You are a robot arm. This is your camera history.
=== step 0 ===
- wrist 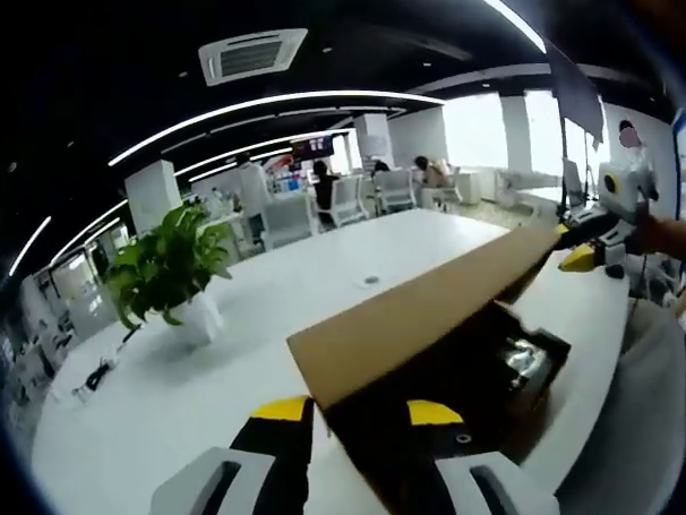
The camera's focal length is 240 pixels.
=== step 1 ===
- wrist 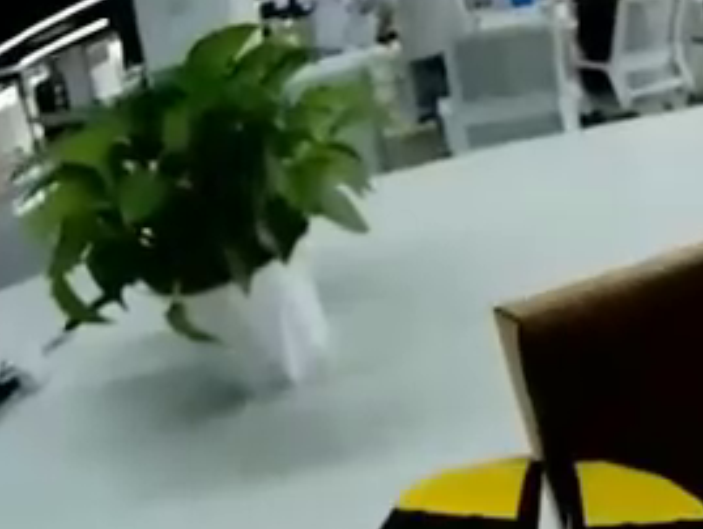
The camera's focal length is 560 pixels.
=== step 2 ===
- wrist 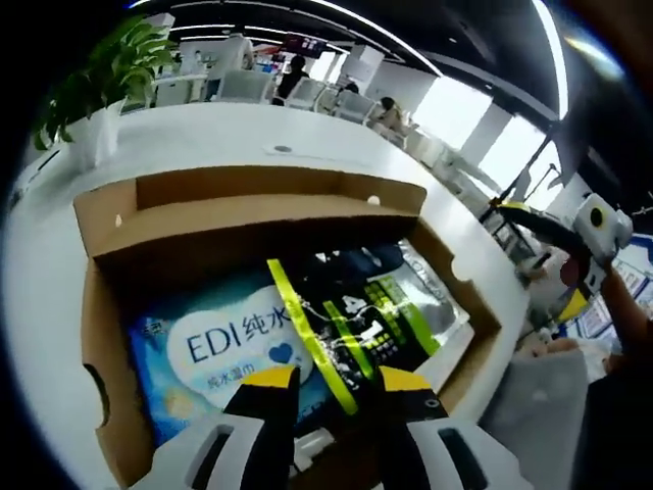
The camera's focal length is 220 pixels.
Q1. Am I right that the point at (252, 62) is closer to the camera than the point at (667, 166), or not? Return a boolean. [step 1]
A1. true

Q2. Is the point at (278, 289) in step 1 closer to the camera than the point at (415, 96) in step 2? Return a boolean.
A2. true

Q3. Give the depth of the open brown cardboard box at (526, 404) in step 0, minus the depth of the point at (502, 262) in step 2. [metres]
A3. -0.39

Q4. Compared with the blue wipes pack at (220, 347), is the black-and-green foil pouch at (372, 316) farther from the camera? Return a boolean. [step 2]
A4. true

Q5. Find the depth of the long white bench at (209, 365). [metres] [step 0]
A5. 0.43

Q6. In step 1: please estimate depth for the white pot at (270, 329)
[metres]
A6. 0.51

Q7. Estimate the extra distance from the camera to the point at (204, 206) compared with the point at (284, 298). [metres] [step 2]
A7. 0.05

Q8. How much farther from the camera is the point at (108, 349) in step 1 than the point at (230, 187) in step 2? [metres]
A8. 0.49

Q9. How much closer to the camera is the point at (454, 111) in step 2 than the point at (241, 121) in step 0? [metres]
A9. 0.83

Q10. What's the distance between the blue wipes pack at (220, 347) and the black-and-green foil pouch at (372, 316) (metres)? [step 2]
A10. 0.10

